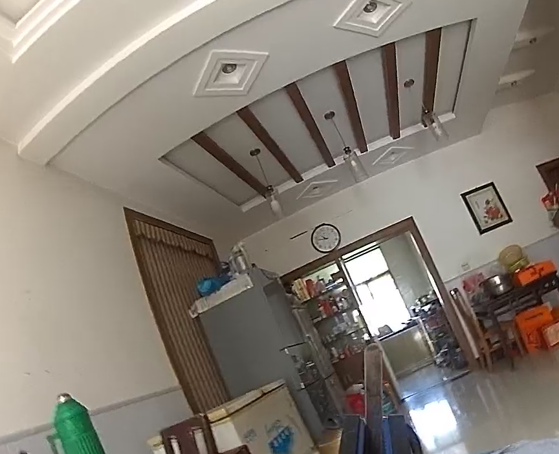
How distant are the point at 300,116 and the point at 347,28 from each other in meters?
1.091

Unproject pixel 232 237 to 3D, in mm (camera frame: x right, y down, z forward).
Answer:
(-596, 122, 5062)

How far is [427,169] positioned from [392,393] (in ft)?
9.344

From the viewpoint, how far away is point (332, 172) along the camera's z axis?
4.557 meters

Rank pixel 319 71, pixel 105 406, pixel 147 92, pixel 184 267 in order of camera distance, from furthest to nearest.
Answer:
pixel 184 267, pixel 319 71, pixel 147 92, pixel 105 406

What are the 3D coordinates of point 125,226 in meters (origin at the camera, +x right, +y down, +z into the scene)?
(-1.242, -0.057, 3.058)

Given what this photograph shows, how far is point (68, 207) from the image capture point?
8.074 ft

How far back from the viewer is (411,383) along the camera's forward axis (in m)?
4.409

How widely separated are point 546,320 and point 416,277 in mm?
1752

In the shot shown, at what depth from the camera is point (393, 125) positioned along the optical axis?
4.045 meters

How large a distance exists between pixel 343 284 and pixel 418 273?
3.218 feet

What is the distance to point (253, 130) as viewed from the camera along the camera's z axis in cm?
328.4

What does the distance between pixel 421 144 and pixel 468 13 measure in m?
2.256

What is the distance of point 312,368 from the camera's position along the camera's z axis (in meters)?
3.451

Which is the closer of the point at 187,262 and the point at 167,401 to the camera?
the point at 167,401

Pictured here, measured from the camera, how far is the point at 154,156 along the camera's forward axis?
2.966 m

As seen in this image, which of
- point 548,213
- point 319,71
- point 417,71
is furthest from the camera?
point 548,213

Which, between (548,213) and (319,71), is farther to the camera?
(548,213)

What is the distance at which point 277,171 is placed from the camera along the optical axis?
165.52 inches

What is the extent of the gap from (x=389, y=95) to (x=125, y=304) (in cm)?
281.2

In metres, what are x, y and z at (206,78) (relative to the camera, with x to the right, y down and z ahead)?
(-0.502, -0.966, 2.424)

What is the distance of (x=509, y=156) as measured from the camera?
455.0 centimetres

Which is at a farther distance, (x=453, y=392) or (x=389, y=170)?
(x=389, y=170)
